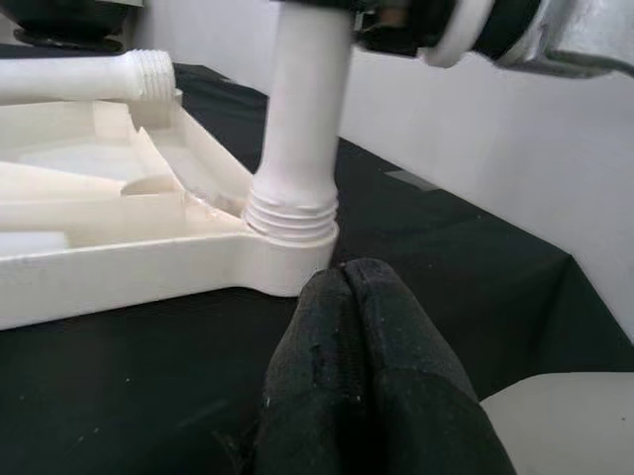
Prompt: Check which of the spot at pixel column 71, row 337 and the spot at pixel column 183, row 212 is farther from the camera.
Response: The spot at pixel column 183, row 212.

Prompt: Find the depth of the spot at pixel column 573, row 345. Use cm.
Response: 34.4 centimetres.

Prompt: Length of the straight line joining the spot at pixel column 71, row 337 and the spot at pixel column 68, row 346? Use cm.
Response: 0.6 centimetres.

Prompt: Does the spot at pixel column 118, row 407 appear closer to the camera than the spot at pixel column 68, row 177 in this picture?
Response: Yes.

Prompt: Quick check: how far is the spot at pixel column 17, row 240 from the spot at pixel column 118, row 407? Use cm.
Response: 10.9 centimetres.

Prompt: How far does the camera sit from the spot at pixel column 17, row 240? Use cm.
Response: 21.5 centimetres.

